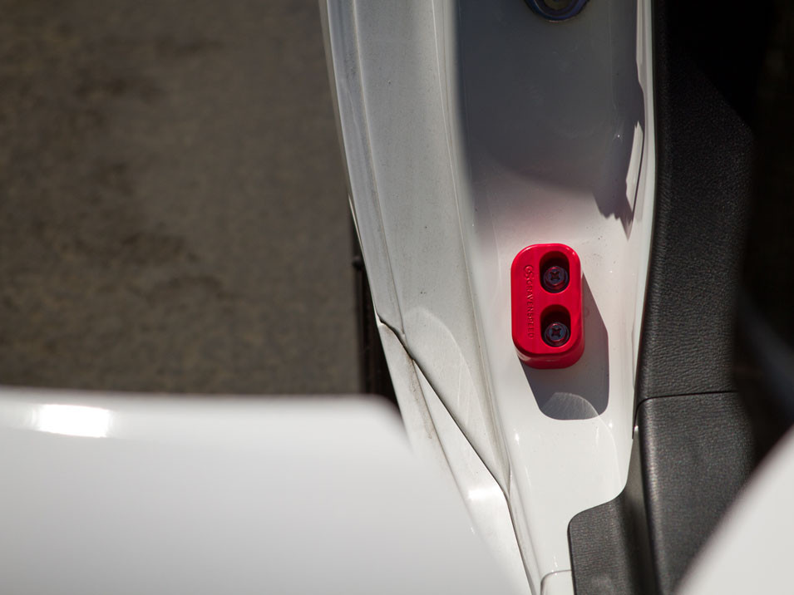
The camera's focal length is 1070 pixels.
Input: The red door bushing — depth? A rough figure will do.
Output: ~20 in
Input: Guess how far the spot at x=691, y=154 is from the lens. A rough figure will do.
Output: ~19 in
Input: the depth at the spot at x=371, y=451? A rough figure will do.
Output: ~18 in
Input: What's the distance from my viewpoint to the spot at x=377, y=425? A rough figure will do.
Output: ~19 in
Input: does the camera sit more than 10 in from the spot at x=477, y=487
(yes/no)
Output: yes
Input: The red door bushing @ x=547, y=305 from the spot at x=371, y=451, distance? A rough figure will do.
Output: ~4 in
